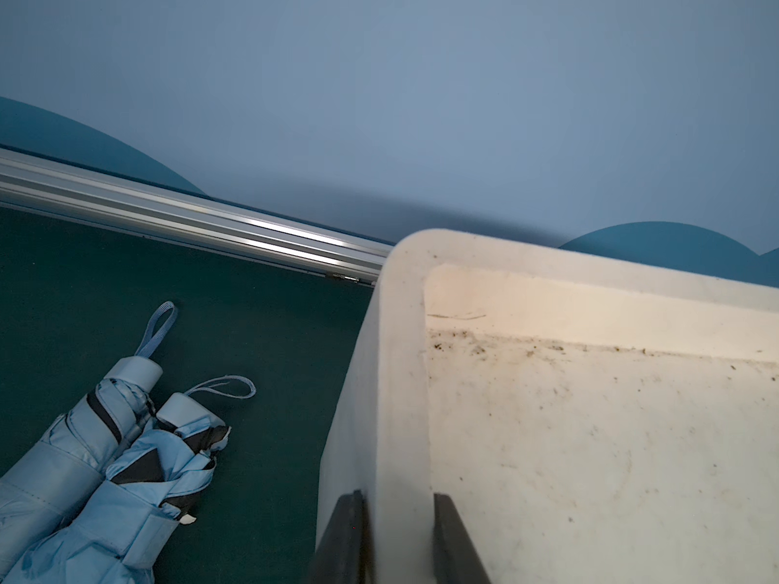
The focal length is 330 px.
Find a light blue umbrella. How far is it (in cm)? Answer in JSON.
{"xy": [43, 489], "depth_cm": 22.6}
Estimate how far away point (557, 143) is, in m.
0.29
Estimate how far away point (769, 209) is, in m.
0.33
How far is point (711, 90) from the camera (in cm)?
25.0
